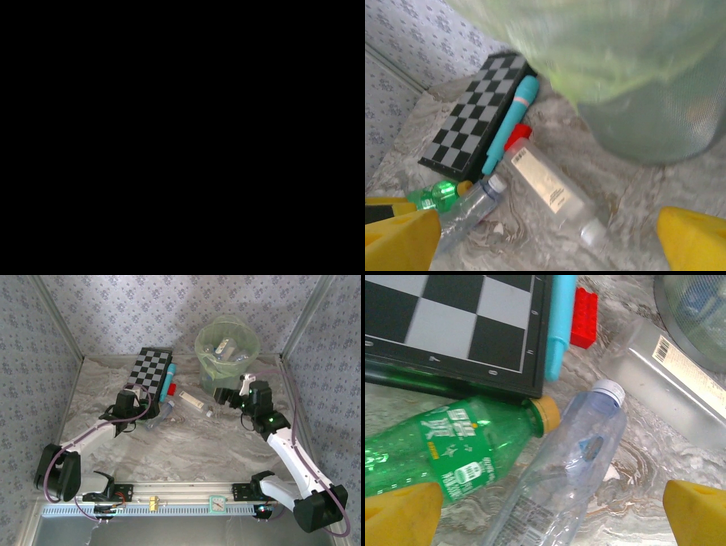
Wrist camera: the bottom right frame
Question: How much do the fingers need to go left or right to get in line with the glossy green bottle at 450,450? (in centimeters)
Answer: left 5.5

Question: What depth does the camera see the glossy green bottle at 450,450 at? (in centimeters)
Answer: 12.0

